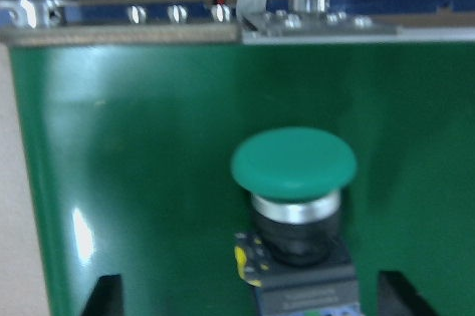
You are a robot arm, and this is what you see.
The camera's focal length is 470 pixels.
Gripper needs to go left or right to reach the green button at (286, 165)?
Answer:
Right
